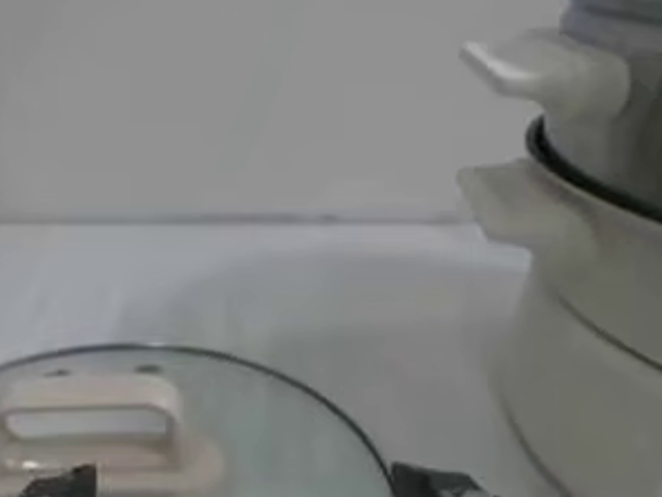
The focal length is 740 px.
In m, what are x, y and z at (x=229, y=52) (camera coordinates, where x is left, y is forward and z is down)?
(0.084, 0.603, -0.158)

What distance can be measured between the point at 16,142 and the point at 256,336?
0.979 feet

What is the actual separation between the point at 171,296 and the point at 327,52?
23.8cm

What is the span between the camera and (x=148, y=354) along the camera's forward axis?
43.5cm

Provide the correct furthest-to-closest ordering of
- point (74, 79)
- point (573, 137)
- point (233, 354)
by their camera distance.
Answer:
point (74, 79)
point (233, 354)
point (573, 137)

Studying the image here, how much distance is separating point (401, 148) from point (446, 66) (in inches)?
2.89

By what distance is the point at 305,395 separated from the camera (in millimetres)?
412

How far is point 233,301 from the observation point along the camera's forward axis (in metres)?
0.519

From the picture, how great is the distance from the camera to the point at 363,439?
380mm

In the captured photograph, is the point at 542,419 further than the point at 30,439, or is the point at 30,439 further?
the point at 542,419

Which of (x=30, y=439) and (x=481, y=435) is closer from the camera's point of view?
(x=30, y=439)

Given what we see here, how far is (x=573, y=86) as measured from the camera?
29.4 cm

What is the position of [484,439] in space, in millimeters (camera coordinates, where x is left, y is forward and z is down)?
(-79, 398, 101)

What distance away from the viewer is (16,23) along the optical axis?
1.889ft

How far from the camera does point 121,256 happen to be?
1.887 ft

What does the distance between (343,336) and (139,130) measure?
0.878 ft

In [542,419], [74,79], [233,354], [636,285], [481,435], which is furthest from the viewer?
[74,79]

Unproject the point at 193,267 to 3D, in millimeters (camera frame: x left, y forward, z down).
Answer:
(108, 566, 15)

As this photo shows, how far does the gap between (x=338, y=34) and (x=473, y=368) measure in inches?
11.57

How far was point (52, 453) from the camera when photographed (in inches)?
12.03

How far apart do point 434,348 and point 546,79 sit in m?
0.223

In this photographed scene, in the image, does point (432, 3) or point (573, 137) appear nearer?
point (573, 137)

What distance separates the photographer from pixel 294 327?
1.612 feet
